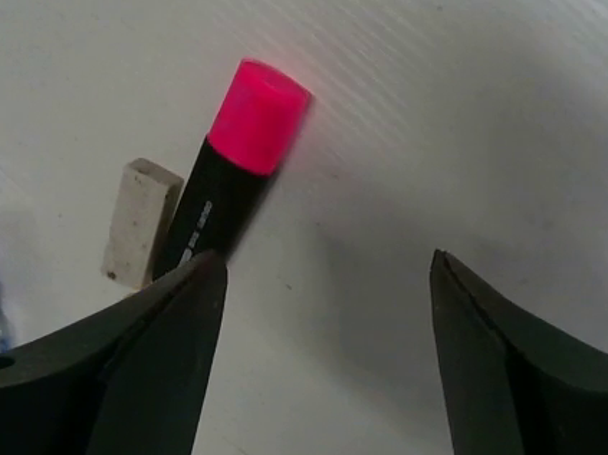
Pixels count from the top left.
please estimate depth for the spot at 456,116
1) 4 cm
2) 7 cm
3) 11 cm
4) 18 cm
4)

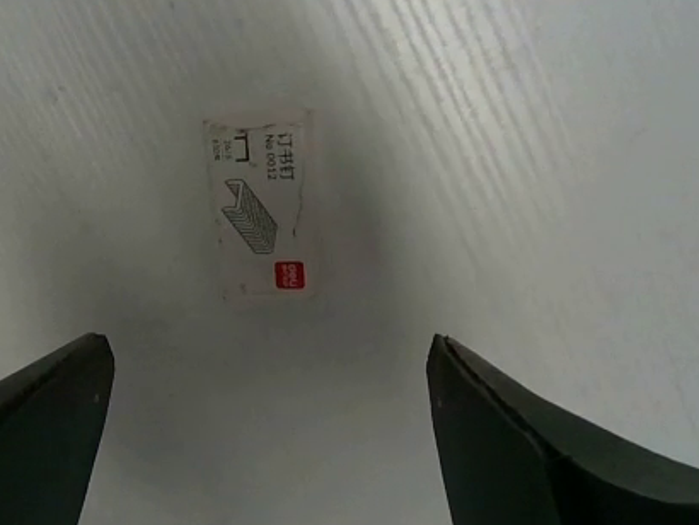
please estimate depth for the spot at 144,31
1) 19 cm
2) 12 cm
1)

